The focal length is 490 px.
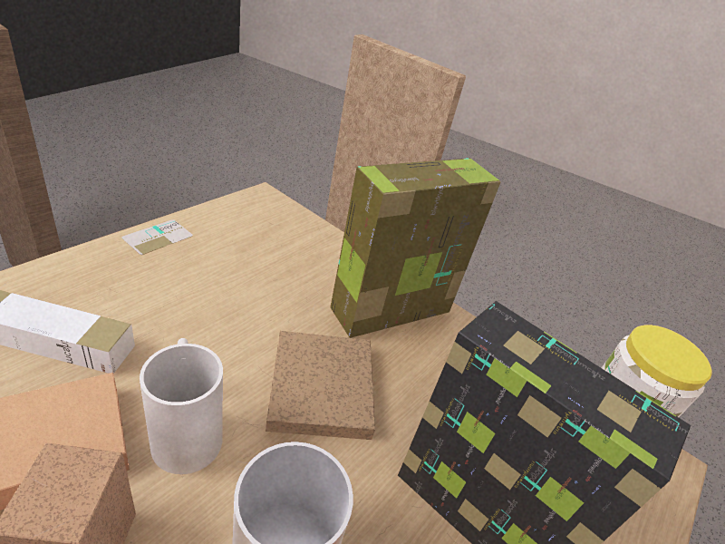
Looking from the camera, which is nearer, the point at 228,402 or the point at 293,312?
the point at 228,402

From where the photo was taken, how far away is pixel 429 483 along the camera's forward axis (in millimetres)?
472

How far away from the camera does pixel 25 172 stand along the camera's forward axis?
143.6 cm

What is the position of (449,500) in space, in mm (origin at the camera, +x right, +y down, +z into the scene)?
(82, 216, 461)

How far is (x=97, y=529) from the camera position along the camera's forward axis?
13.59 inches

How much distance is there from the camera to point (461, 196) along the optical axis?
0.572 meters

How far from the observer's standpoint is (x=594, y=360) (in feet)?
6.858

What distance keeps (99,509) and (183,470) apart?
0.398ft

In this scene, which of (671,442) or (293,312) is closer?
(671,442)

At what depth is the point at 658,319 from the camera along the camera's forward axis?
7.908ft

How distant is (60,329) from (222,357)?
17.3 cm

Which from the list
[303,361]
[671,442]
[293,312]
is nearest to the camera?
[671,442]

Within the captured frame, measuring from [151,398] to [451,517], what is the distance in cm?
29.7

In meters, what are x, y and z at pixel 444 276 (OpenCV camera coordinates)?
(0.110, 0.005, 0.657)

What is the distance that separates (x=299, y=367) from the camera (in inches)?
22.19

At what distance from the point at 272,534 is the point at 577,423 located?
0.918 feet

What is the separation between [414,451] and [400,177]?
0.289m

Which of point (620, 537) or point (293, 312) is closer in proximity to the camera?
point (620, 537)

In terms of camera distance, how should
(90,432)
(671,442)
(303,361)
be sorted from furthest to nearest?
(303,361), (90,432), (671,442)

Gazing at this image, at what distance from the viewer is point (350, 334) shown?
63.9cm

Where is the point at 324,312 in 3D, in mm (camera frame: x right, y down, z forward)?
(-52, 56, 674)

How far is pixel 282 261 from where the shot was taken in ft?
2.443
